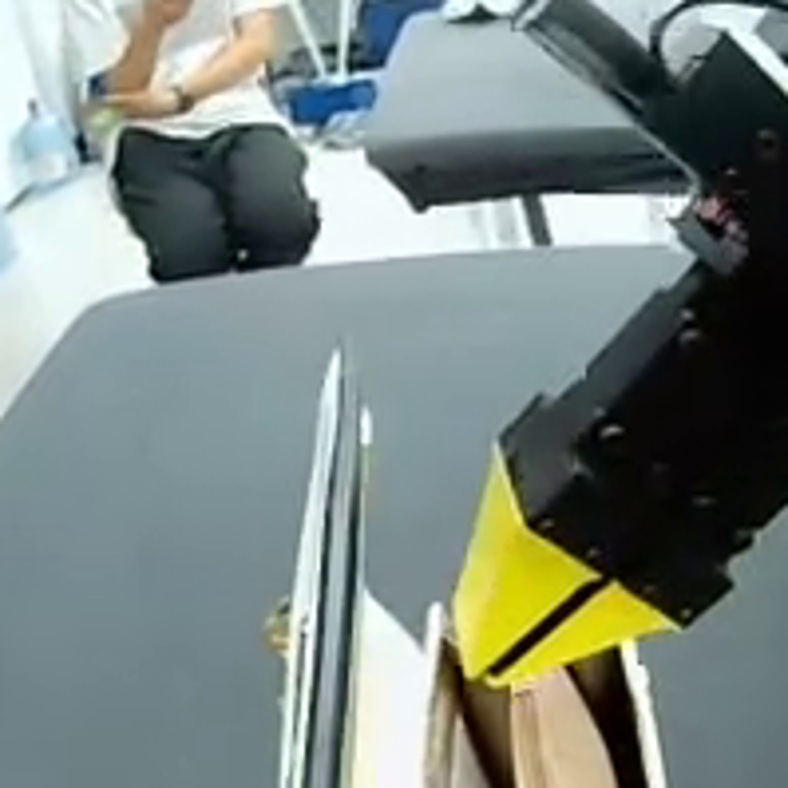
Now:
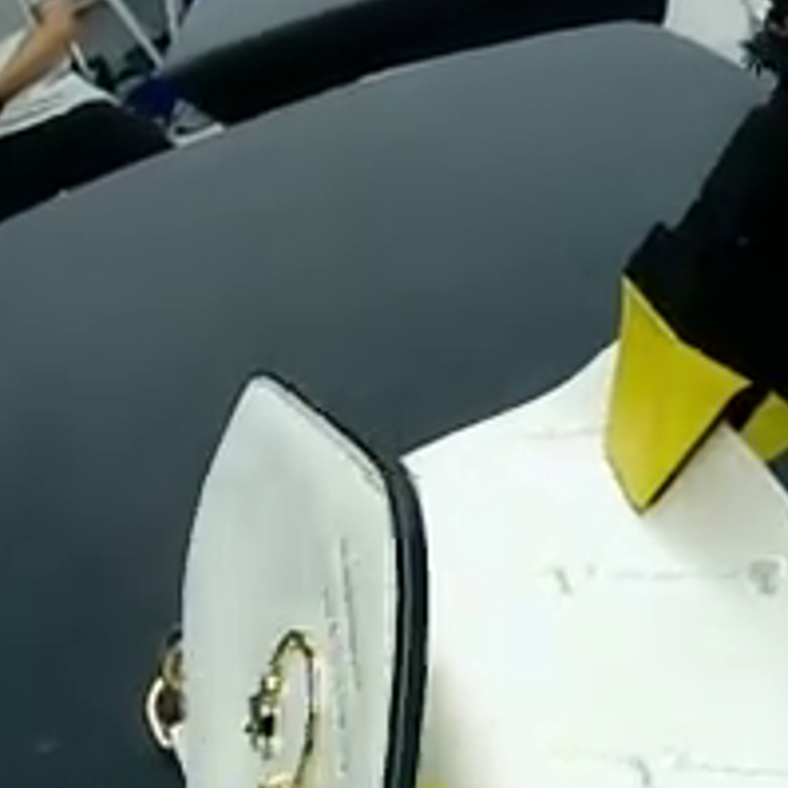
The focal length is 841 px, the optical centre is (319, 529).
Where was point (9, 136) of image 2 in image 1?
[188, 137]
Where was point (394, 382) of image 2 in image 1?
hidden
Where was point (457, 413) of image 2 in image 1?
hidden
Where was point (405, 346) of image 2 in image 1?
hidden
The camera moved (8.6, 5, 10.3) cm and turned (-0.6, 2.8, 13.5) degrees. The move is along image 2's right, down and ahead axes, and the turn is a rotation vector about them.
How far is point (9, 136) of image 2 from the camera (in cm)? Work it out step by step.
Same point in image 1: (188, 137)
Lens distortion: too large to triangulate
Depth ~ 134.4 cm
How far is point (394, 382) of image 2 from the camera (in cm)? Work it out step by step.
Same point in image 1: hidden, so can't triangulate
Depth ~ 29.9 cm
